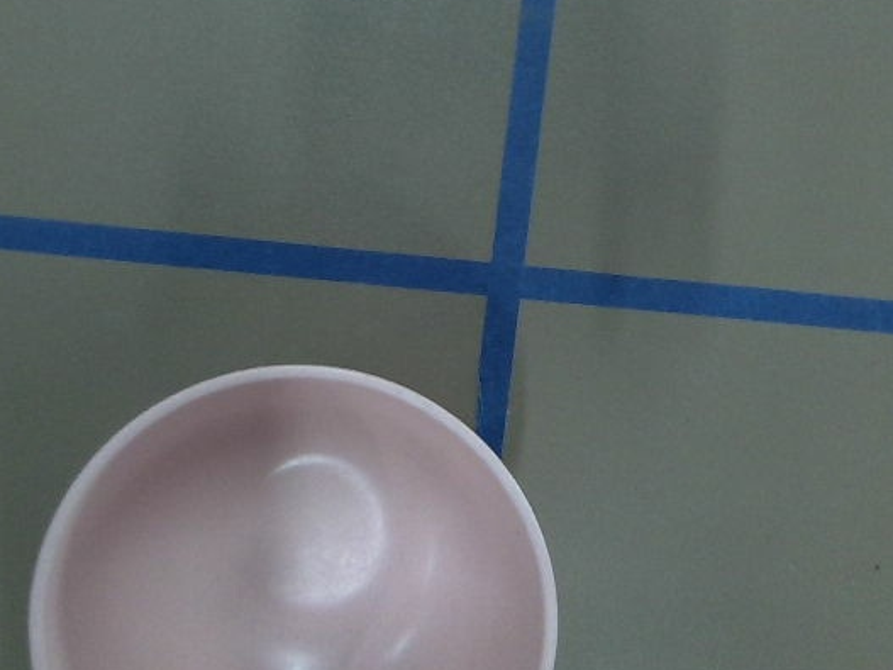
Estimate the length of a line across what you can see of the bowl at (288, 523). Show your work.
Physical size ≈ 11.4 cm
Edges: (51, 523), (536, 523)
Size in pixels = 536 − 51 = 485 px
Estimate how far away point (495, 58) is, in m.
0.235
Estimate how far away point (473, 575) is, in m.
0.208
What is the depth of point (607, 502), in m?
0.246
